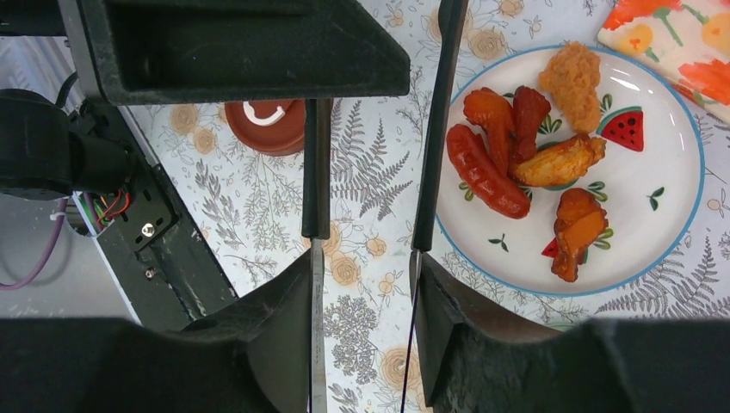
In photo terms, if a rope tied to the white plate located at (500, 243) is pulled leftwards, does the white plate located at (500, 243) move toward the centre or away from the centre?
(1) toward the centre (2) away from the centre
(1)
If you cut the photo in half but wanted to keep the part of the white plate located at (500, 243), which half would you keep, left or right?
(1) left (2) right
(2)
